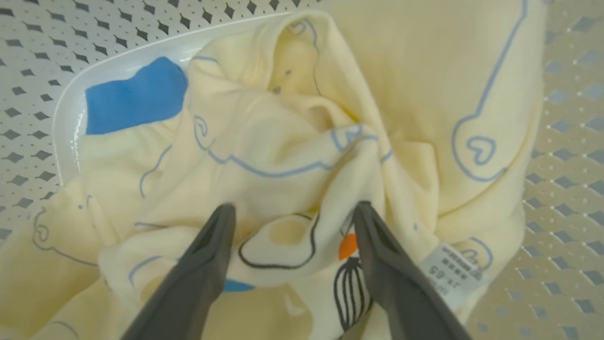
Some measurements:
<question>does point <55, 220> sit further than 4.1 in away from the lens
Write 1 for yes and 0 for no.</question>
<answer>1</answer>
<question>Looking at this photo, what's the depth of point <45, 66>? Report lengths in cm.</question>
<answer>14.6 cm.</answer>
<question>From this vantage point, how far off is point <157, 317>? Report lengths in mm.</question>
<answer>65 mm.</answer>
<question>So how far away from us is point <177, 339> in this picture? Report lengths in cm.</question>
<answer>6.3 cm.</answer>
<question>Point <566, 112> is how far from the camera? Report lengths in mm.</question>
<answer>110 mm.</answer>
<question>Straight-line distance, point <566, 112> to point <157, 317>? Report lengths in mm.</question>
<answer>142 mm.</answer>
